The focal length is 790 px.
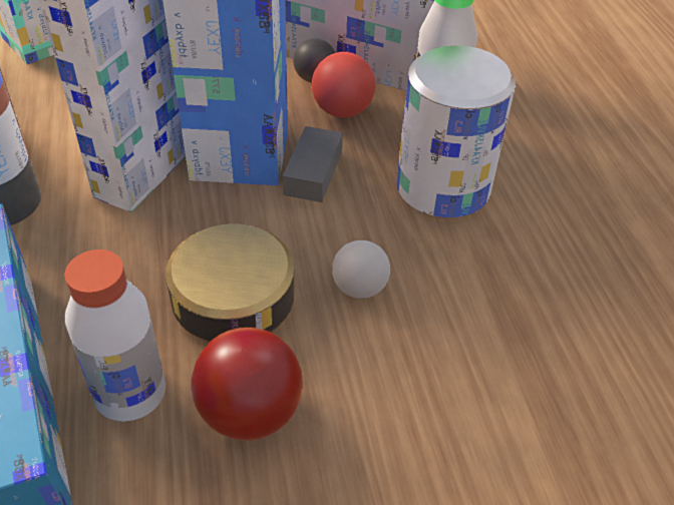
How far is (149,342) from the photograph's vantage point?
44.6cm

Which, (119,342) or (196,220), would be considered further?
(196,220)

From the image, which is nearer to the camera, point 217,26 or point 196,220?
point 217,26

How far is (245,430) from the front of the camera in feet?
1.424

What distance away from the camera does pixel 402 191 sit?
608 mm

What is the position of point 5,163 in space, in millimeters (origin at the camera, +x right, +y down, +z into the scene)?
(-236, -63, 552)

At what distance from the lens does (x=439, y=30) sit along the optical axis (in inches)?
23.11

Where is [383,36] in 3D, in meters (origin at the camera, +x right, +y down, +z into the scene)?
(0.041, -0.189, 0.688)

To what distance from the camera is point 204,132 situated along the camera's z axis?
1.935 ft

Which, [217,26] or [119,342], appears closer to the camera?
[119,342]

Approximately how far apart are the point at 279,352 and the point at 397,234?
0.182 m

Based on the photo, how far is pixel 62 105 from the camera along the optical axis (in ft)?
2.267

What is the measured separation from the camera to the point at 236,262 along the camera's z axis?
0.520 m

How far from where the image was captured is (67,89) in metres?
0.534

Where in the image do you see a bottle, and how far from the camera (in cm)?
[112,337], 41.8 cm

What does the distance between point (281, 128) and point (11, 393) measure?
0.989ft

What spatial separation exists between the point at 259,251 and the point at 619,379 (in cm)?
24.7

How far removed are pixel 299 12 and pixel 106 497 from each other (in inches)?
17.99

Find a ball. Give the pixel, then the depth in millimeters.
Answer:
(361, 269), 519 millimeters
